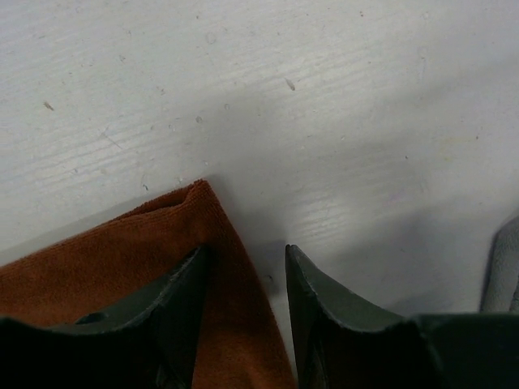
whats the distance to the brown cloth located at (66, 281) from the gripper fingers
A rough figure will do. 0.09 meters
